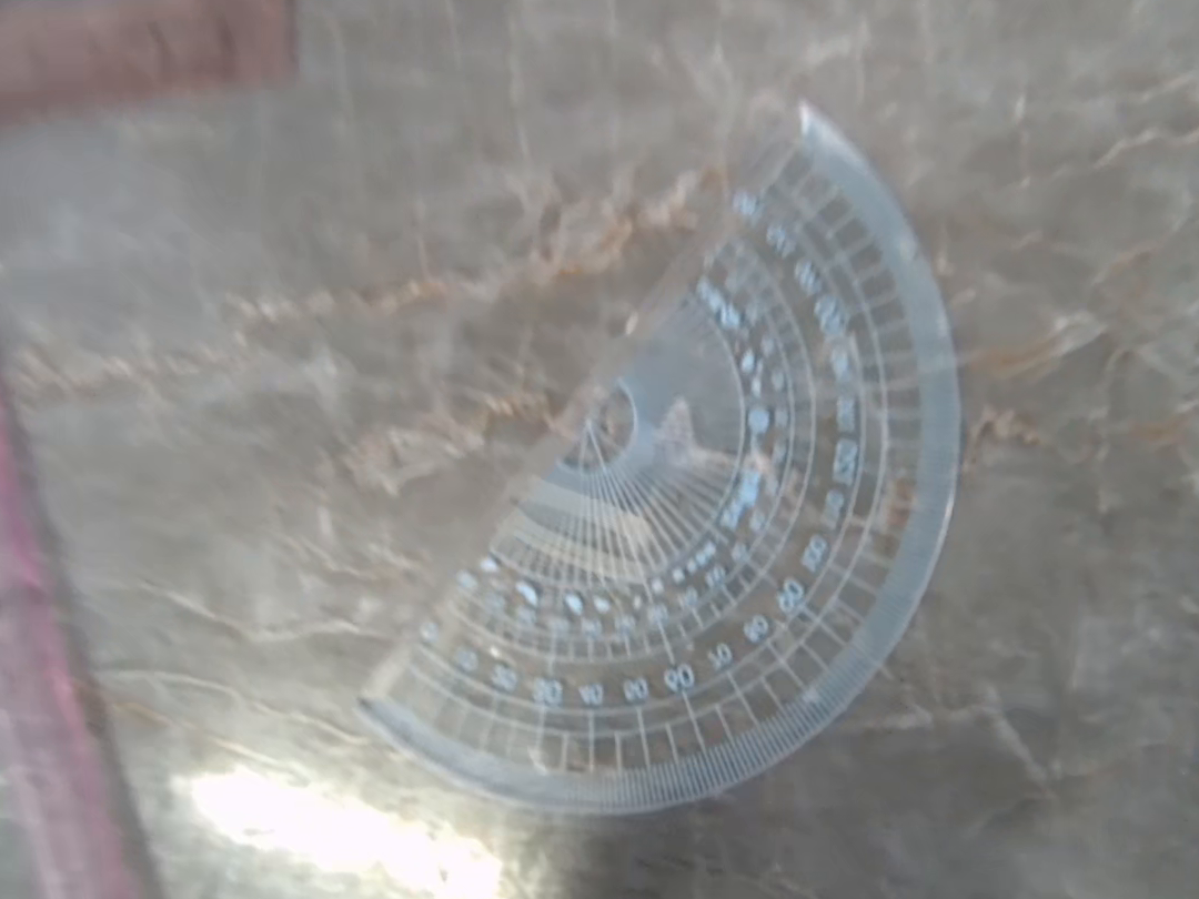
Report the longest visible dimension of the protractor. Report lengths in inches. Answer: 3.7
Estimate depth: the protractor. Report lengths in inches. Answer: 4.3
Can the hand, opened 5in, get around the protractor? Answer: Yep.
